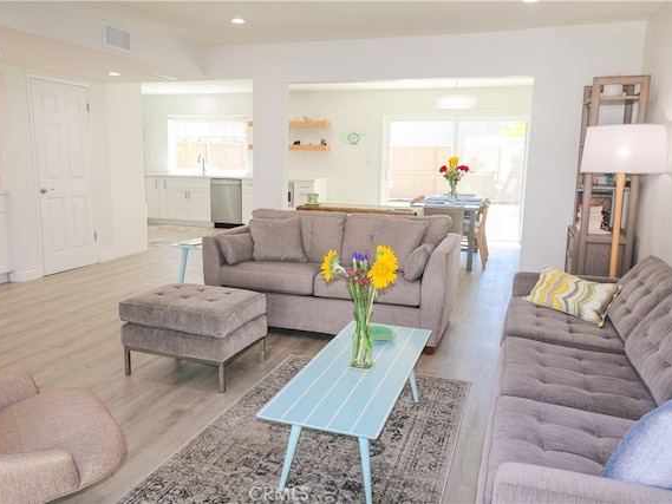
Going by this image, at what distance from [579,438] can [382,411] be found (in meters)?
0.68

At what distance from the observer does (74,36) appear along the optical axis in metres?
4.32

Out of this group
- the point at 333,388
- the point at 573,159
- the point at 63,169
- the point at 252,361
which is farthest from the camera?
the point at 63,169

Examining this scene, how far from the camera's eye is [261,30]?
17.2 ft

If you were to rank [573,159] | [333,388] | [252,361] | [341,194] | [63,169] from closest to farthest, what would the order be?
[333,388] < [252,361] < [573,159] < [63,169] < [341,194]

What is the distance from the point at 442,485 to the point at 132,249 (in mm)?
6109

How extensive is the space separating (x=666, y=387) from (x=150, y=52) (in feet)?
16.5

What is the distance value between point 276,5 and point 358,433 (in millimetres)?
3609

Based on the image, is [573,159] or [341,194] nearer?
[573,159]

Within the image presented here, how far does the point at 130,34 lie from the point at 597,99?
158 inches

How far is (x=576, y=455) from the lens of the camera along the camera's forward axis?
1685 mm

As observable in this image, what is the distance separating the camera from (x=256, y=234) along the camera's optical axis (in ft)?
14.6

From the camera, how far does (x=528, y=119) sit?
8669 millimetres

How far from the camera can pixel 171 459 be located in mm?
2400

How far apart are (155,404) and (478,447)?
1.70 meters

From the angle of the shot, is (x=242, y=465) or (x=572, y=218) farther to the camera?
(x=572, y=218)

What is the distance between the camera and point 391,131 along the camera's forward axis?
9491 mm

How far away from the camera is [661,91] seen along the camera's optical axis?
4.04 m

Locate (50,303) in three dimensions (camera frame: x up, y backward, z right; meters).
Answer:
(-0.47, -4.89, -2.58)

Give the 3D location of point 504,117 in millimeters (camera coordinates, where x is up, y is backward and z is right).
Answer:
(2155, -8766, 2701)

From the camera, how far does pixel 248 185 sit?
9.49m

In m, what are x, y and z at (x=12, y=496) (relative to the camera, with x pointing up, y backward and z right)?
(-0.67, -1.47, -0.88)

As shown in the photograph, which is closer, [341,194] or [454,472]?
[454,472]
